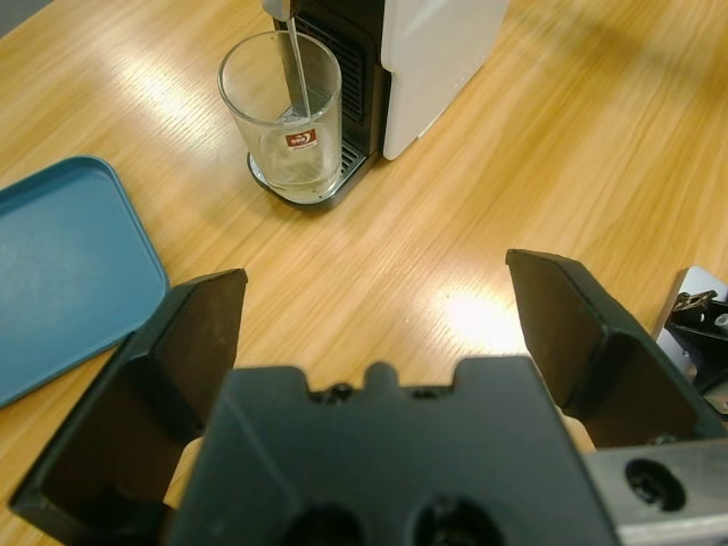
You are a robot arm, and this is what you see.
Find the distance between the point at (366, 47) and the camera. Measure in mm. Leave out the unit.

199

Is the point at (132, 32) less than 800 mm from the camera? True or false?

true

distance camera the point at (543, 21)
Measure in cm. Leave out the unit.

38.2

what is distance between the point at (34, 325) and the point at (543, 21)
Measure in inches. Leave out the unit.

22.9

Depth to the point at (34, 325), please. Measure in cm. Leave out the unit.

25.3

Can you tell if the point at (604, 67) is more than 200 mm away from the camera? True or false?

true

